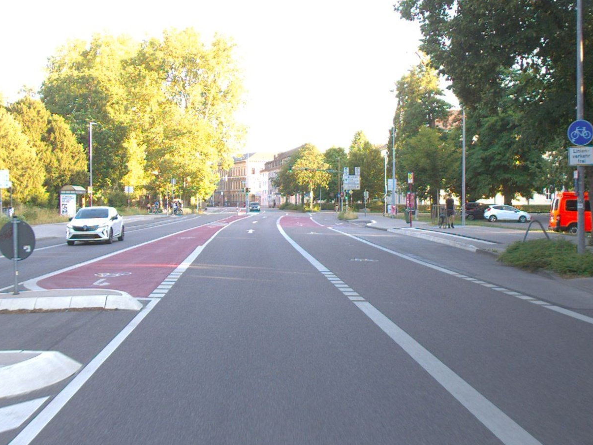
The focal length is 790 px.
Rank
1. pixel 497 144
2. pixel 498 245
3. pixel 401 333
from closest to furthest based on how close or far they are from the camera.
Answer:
pixel 401 333, pixel 498 245, pixel 497 144

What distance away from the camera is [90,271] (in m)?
18.5

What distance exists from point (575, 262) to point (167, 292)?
31.4 ft

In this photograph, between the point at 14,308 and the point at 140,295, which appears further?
the point at 140,295

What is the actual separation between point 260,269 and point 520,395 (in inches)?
489

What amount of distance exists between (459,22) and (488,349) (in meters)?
18.5

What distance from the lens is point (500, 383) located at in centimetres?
700

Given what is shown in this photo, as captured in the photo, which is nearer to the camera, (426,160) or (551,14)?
(551,14)

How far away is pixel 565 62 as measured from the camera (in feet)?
84.3

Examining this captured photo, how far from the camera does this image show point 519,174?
7025cm

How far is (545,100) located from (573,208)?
1673 cm

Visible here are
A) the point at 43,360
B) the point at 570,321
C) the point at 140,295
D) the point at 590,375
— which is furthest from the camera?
the point at 140,295

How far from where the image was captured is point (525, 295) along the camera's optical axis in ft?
46.5

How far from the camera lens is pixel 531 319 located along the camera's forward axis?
36.7 ft

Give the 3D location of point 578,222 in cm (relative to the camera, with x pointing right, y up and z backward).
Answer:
(1421, 1, -4037)

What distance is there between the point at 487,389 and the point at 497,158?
212 ft

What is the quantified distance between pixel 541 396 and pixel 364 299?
21.4ft

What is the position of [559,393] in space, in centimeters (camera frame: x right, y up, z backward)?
(221, -137, -679)

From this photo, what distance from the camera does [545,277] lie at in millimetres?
18089

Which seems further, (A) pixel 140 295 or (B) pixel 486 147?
(B) pixel 486 147

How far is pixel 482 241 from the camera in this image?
2955 centimetres

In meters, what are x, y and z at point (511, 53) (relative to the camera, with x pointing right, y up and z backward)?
(6.69, 5.00, -24.75)

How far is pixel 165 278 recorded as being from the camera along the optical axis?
1629cm
